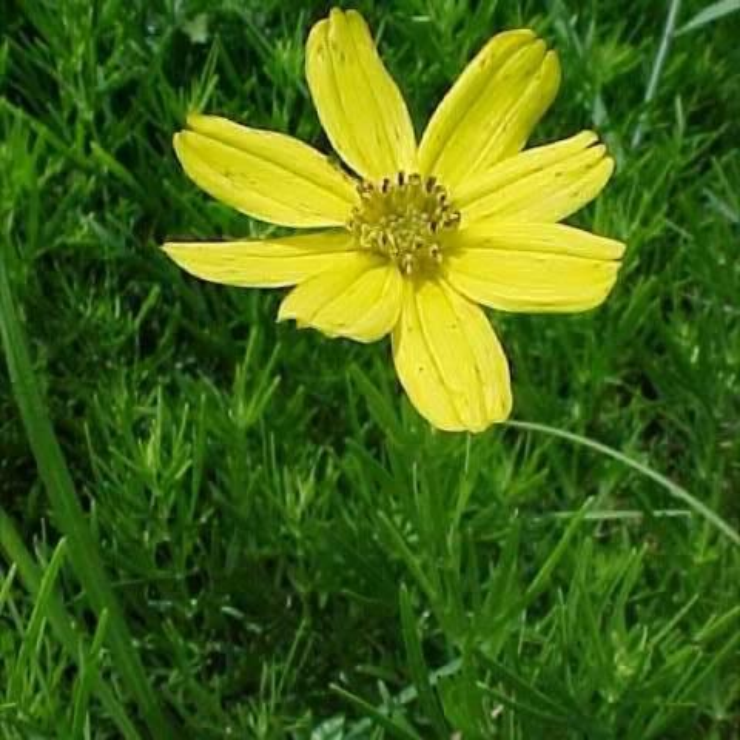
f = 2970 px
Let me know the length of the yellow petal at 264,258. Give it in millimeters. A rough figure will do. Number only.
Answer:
17
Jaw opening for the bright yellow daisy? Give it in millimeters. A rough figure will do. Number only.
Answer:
47
